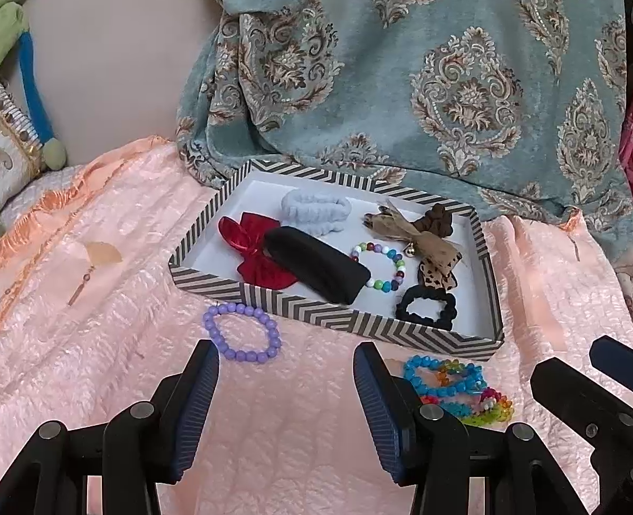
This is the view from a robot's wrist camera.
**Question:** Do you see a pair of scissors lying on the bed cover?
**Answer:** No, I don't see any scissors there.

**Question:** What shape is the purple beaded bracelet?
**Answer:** A round ring

**Question:** What's the depth of the teal patterned curtain at [420, 59] in this frame in millimetres? Digits only.
**Answer:** 432

**Question:** What's the depth of the striped tray at [341, 321] in this frame in millimetres? Digits only.
**Answer:** 283

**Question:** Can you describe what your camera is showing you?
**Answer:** I see a striped-edge tray of hair accessories on a pink quilted cover, with beaded bracelets in front of it, a teal patterned fabric behind, and black gripper fingers in the foreground.

